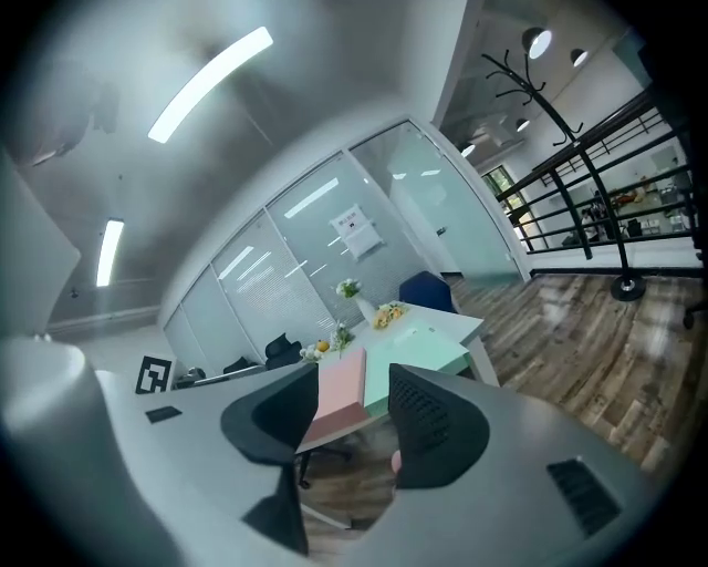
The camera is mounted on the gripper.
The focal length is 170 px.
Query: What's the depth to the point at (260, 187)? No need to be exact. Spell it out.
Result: six feet
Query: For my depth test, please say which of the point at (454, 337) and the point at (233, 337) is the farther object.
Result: the point at (233, 337)
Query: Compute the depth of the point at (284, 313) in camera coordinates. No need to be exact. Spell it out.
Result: six feet
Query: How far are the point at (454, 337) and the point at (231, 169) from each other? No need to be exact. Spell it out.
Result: ten feet
